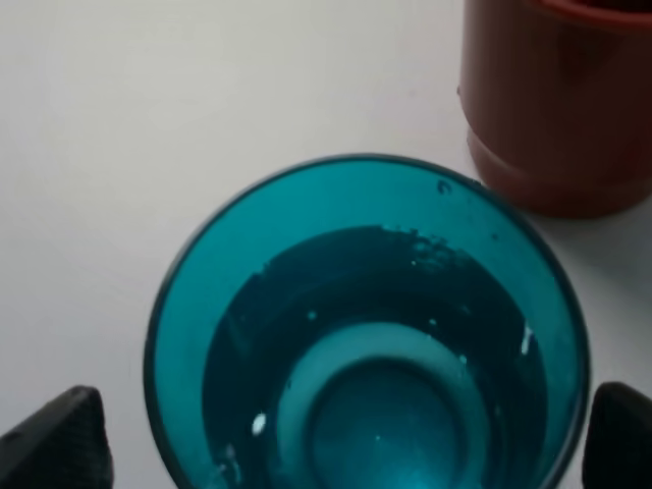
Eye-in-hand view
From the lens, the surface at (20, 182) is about 258 millimetres away.
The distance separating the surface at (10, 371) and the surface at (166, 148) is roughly 103 millimetres.
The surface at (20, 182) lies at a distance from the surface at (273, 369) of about 160 millimetres.
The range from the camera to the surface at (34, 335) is 222 millimetres.
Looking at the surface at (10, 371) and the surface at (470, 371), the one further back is the surface at (10, 371).
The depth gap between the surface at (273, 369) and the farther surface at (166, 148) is 99 millimetres.
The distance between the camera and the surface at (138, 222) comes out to 241 millimetres.
